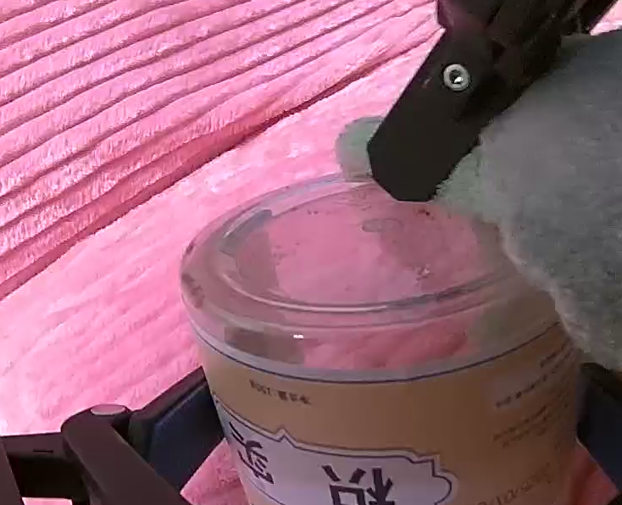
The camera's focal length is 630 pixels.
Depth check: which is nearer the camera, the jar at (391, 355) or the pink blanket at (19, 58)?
The jar, I think.
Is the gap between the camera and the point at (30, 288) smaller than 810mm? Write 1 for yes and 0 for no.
1
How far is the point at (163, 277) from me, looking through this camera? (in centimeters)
About 32.8cm.
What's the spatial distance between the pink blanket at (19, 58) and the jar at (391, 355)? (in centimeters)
Around 38.0cm, point to point.
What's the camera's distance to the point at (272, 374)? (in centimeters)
Maybe 10.0cm.
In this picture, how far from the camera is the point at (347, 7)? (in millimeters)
Around 548mm.
